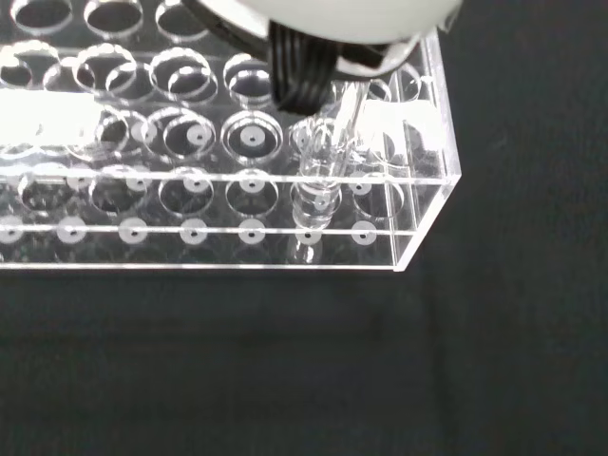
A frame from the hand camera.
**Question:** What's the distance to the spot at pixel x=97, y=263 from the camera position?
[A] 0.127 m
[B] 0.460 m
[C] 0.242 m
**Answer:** C

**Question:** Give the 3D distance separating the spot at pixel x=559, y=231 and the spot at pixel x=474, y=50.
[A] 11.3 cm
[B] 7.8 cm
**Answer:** A

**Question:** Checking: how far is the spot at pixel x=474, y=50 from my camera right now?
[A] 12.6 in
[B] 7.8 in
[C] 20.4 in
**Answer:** A

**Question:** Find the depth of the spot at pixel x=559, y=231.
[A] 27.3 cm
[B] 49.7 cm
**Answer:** A

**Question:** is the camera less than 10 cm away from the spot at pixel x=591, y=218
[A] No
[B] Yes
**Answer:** A

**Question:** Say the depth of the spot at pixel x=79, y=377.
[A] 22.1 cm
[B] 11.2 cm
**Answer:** A

